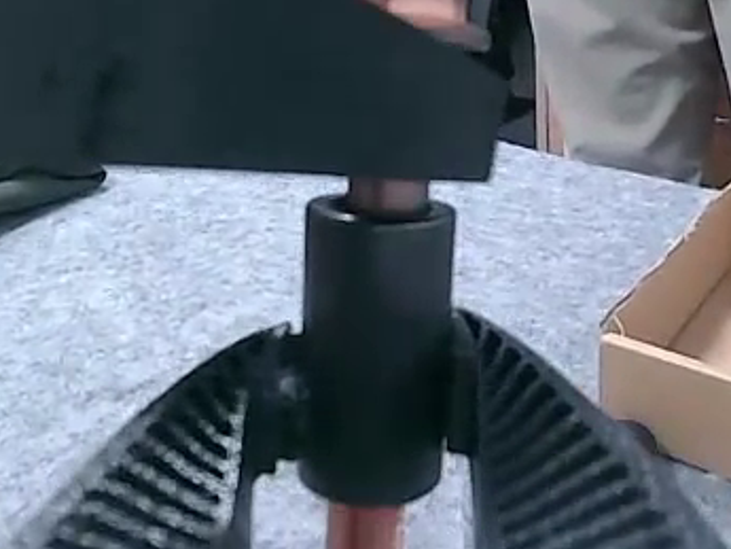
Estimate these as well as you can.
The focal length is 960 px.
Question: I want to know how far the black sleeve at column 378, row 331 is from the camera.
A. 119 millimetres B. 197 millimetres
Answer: A

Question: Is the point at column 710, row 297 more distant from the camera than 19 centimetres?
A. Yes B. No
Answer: A

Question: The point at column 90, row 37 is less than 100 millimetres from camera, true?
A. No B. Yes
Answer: B

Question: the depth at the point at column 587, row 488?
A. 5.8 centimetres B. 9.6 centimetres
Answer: B

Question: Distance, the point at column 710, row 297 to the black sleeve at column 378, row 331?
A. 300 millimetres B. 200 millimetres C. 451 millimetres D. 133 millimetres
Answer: A

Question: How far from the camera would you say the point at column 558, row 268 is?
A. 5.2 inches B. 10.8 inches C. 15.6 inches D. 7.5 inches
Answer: C

